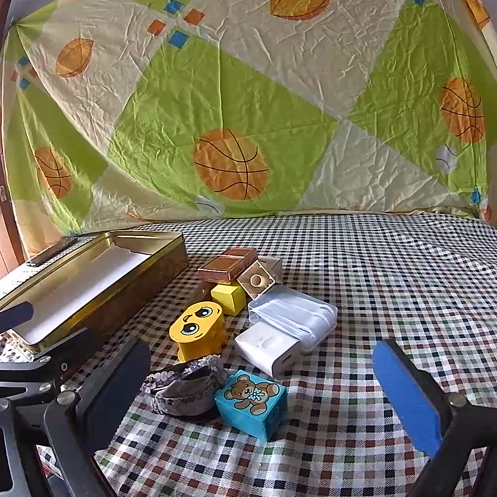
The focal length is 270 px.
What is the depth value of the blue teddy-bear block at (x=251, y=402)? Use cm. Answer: About 15.4 centimeters
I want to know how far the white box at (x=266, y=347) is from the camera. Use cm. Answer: About 21.4 centimeters
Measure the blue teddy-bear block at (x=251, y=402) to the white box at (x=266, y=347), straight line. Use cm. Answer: About 6.3 centimeters
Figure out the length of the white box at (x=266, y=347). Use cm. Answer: About 5.3 centimeters
